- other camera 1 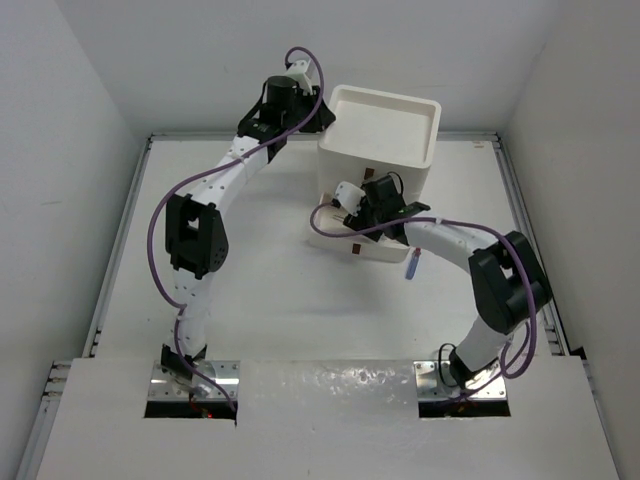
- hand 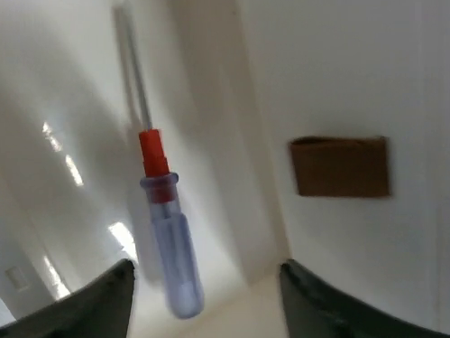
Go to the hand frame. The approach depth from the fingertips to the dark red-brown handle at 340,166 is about 1cm.
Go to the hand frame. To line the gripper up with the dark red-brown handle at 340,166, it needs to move 5cm to the right.
